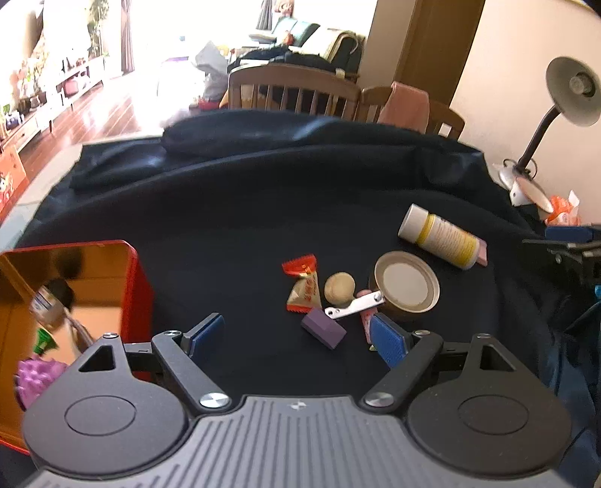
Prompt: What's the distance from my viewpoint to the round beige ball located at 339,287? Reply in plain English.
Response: I'd estimate 25.5 cm.

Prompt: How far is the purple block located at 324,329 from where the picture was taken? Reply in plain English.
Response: About 23.7 cm from the camera.

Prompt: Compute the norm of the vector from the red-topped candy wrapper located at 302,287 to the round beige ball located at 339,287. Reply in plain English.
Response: Straight line: 3.3 cm.

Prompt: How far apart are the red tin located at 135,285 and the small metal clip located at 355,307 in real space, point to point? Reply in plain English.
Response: Estimated: 19.1 cm.

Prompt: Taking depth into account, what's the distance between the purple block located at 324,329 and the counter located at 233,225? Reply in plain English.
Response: ~15.5 cm

